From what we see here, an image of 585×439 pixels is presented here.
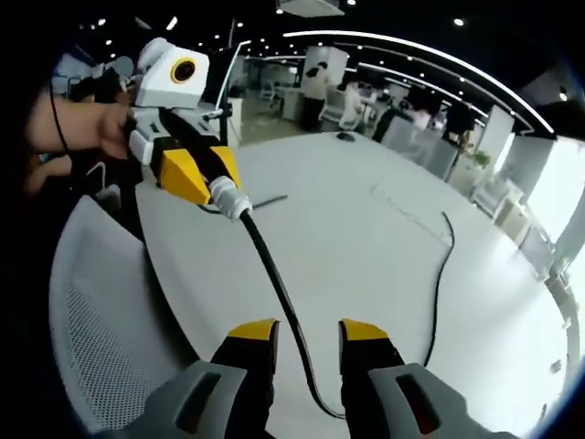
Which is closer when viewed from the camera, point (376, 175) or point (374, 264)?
point (374, 264)

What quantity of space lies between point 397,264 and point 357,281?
10.7cm

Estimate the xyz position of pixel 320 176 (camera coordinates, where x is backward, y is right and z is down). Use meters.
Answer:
(-0.562, 0.058, -0.153)

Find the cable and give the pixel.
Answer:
(275,284)

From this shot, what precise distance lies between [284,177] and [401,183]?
451mm

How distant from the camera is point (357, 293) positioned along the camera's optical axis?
29.9 centimetres

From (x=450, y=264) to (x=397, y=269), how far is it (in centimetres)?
19.0

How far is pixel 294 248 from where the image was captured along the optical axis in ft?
1.14

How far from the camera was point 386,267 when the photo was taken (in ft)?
1.14

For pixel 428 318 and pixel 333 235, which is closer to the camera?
pixel 428 318

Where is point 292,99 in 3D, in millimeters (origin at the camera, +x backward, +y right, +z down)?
(-3244, -161, -2547)

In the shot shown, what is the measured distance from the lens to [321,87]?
2.62 metres

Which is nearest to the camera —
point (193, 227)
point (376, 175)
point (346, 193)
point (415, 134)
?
point (193, 227)

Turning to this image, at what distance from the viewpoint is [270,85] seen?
12.770ft

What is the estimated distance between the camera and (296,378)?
0.622 ft

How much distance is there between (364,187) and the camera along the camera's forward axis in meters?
0.56

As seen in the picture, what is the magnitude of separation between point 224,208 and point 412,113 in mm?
3349

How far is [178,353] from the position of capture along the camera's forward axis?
0.18 meters

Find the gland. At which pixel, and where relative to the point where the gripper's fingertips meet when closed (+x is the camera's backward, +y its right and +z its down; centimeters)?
[229,196], offset (1.1, -4.8, -8.1)
